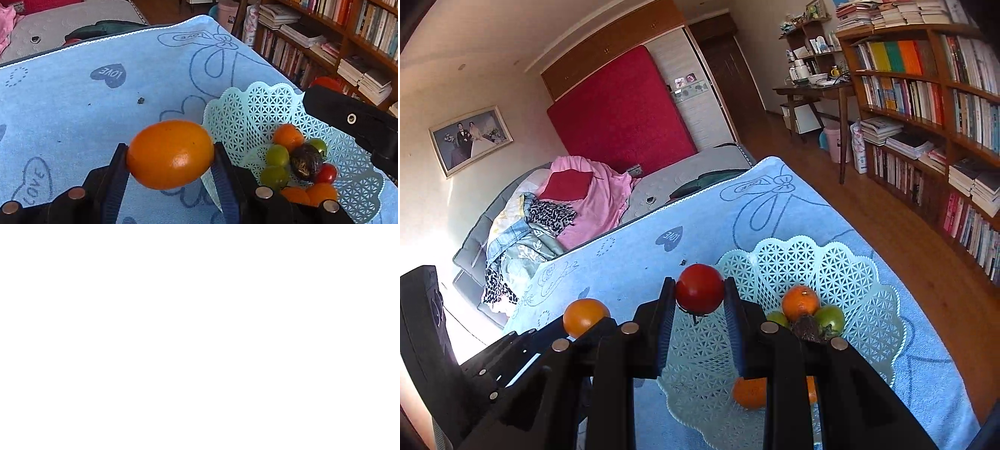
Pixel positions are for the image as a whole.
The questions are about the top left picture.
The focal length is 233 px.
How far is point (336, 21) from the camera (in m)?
1.11
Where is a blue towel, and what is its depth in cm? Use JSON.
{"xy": [41, 123], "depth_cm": 30.1}
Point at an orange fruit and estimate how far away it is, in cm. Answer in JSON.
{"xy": [171, 155], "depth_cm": 10.1}
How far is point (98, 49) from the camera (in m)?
0.48
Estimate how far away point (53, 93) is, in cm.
35.8
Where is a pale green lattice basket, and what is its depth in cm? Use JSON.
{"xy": [248, 112], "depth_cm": 27.7}
